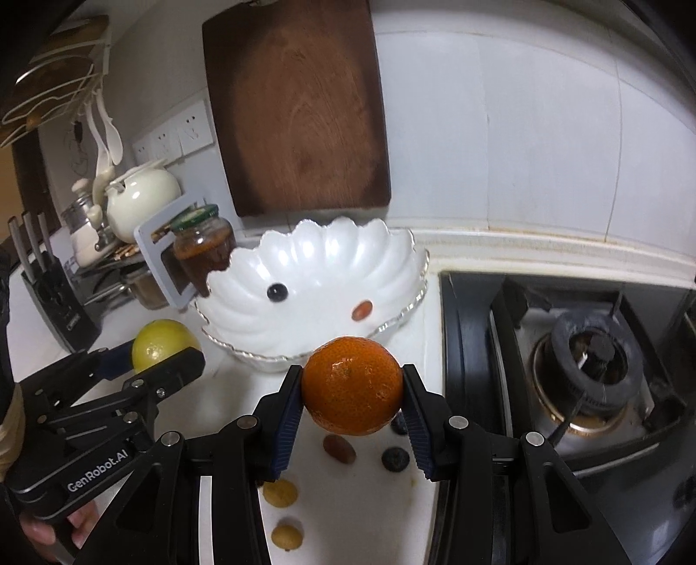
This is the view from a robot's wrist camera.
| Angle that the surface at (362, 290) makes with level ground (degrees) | 2 |
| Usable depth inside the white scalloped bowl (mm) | 60 |
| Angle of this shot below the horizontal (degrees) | 34 |
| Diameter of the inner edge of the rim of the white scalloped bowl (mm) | 266 |
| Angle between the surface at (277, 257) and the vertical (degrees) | 40 |
